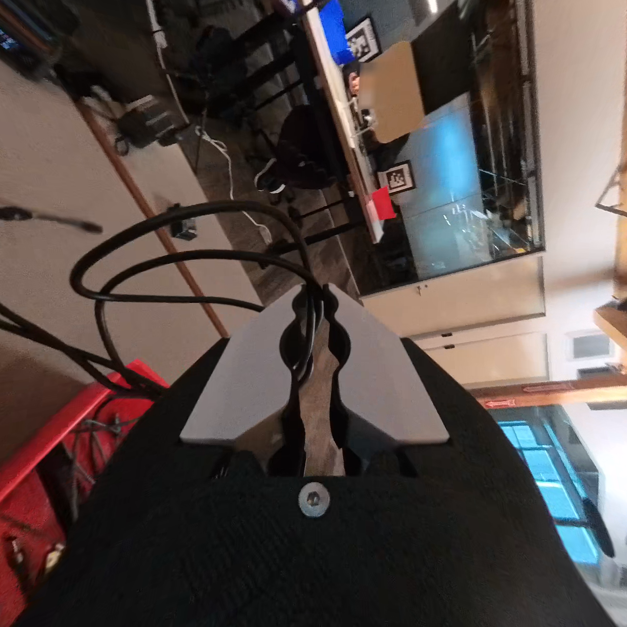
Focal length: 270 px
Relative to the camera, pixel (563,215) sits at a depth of three hundred ten centimetres.
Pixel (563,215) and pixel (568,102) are one hundred twelve centimetres apart.
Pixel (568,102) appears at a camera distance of two hundred sixty-three centimetres.
